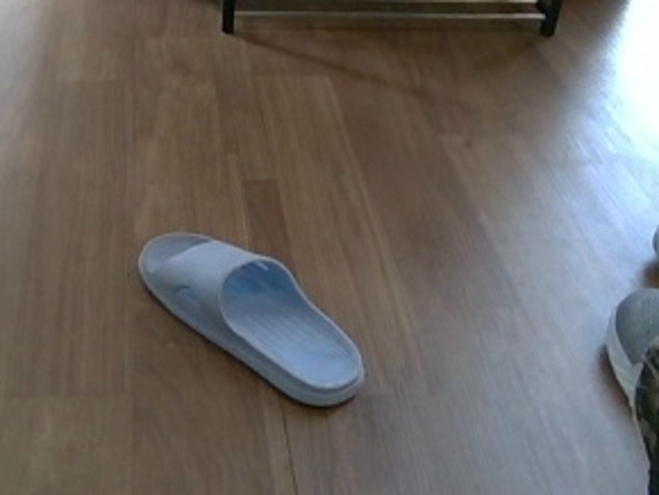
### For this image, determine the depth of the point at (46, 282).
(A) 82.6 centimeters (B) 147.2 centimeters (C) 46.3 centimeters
A

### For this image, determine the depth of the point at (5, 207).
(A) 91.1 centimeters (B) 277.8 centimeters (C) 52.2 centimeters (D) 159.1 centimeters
A

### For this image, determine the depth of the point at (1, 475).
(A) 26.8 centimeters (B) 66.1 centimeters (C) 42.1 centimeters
B

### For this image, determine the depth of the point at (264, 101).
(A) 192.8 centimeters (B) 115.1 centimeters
B

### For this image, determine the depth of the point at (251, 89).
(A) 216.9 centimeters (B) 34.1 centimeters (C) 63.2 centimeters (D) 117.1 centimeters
D

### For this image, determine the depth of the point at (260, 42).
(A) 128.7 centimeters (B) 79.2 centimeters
A

